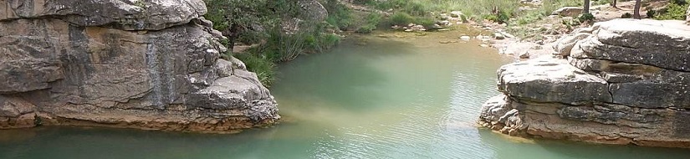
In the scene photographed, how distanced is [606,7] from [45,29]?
31.1 metres

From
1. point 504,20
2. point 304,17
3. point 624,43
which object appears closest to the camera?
point 624,43

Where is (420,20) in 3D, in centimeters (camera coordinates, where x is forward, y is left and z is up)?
(3759, -439, 344)

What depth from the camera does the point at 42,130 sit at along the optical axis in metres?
16.1

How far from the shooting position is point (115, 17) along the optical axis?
15.3 metres

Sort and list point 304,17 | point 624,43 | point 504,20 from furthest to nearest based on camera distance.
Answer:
point 504,20, point 304,17, point 624,43

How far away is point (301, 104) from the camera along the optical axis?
19781mm

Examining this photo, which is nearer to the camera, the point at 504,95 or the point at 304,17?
the point at 504,95

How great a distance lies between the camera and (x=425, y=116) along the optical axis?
18672 millimetres

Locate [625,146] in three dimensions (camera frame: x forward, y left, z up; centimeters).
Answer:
(1600, -696, -165)

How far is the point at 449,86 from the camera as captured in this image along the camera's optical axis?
22953 mm

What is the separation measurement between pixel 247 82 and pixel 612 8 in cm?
2679

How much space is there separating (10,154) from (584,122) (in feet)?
44.8

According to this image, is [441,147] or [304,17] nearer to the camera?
[441,147]

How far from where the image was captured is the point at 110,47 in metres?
15.9

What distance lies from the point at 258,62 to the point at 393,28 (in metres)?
16.4

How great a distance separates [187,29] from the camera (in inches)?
647

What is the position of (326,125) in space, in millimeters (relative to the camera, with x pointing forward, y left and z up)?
(17438, 498, -1257)

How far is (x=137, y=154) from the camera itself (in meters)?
14.9

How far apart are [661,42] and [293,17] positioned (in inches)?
544

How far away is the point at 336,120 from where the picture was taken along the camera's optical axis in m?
18.0

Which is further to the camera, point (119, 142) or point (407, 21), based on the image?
point (407, 21)

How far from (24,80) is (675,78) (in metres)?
15.7
